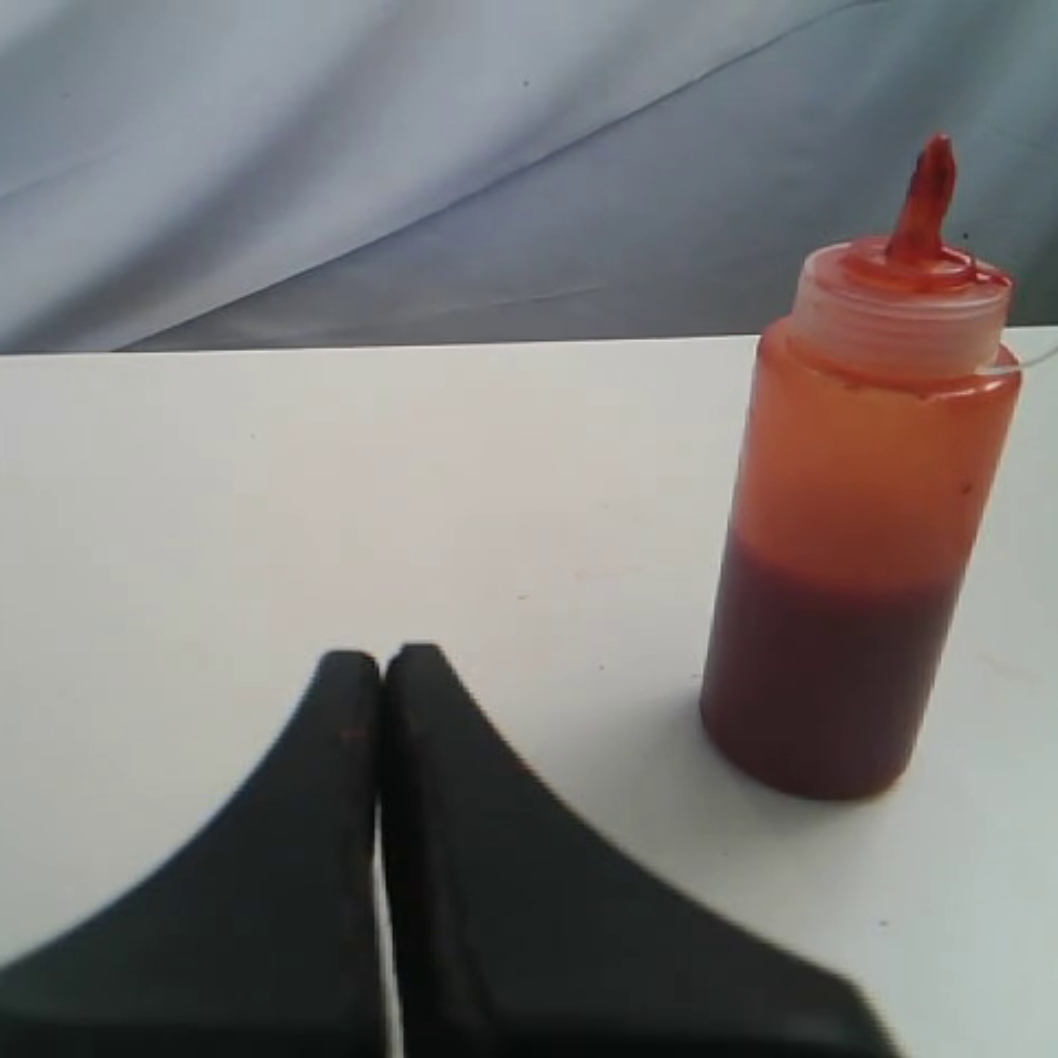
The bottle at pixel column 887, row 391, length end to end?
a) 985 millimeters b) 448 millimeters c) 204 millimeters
c
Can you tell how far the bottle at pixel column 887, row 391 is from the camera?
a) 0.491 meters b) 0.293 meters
b
